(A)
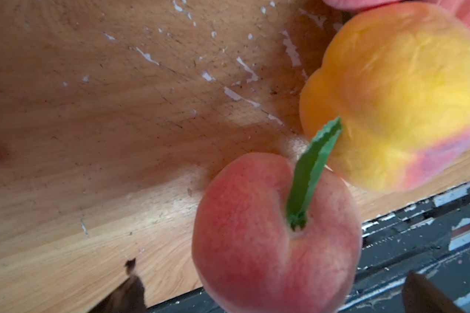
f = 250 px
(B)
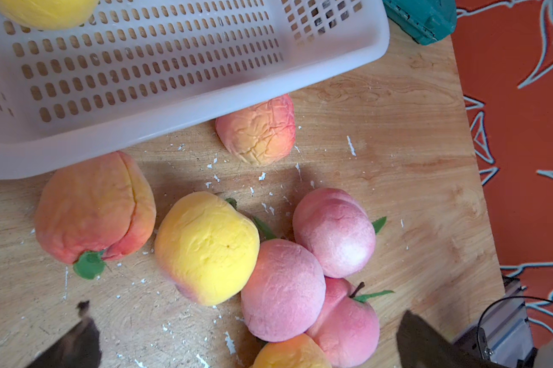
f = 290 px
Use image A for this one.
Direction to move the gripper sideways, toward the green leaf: right.
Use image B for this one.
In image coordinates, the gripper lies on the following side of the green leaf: right.
